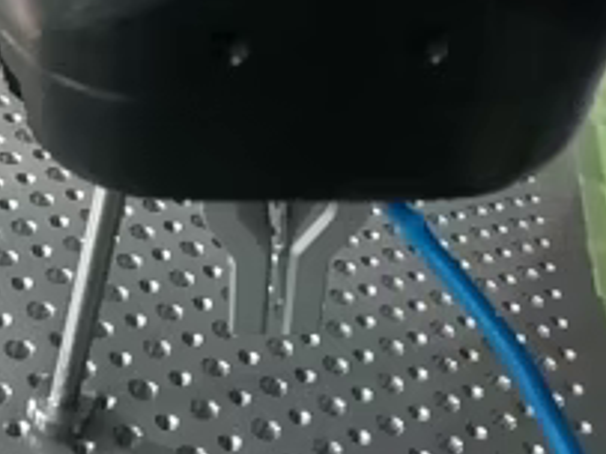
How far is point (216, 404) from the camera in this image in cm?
27.9

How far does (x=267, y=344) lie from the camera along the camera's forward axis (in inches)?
12.21

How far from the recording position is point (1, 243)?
30.8cm

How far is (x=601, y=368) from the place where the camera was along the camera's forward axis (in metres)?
0.36

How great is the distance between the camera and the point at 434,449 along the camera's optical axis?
11.63 inches

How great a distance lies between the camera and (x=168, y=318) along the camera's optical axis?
12.25 inches

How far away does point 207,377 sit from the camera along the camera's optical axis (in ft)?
0.94

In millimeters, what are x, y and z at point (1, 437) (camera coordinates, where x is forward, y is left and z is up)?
(242, 83, -58)

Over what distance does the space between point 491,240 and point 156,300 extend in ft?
0.57

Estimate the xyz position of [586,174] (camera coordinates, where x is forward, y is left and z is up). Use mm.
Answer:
(510, -151, 27)

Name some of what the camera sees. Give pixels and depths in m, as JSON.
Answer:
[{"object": "post", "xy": [79, 303], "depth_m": 0.230}]

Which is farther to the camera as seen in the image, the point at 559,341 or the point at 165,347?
the point at 559,341

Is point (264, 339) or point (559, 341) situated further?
point (559, 341)

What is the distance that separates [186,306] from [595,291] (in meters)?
0.19

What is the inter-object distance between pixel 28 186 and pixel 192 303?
0.271 feet

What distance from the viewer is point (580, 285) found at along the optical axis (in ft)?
1.34

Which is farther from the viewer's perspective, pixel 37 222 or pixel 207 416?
pixel 37 222

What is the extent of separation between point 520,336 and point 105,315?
0.17 meters
